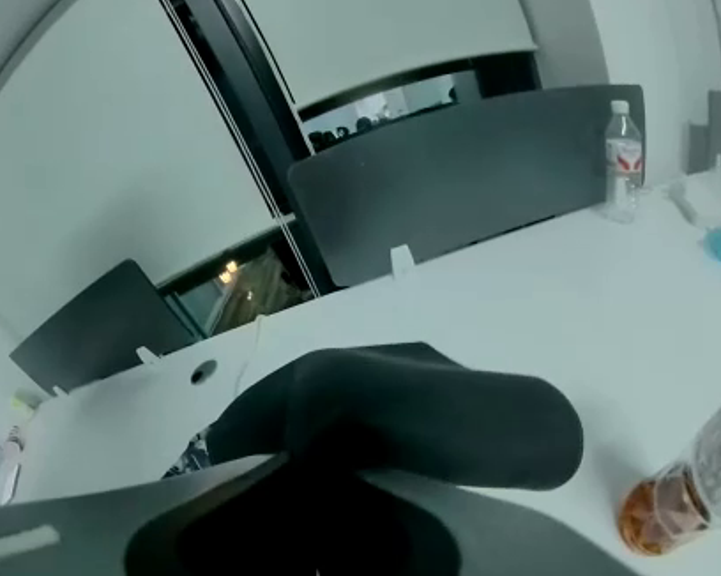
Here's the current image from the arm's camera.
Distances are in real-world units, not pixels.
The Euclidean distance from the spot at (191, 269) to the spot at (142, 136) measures 35.0 cm.
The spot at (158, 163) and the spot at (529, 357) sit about 76.9 cm from each other.
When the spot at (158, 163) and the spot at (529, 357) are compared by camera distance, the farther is the spot at (158, 163).
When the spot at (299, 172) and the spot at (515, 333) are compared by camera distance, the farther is the spot at (299, 172).
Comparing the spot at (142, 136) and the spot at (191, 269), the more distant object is the spot at (191, 269).
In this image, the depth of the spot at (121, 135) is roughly 43.1 cm.
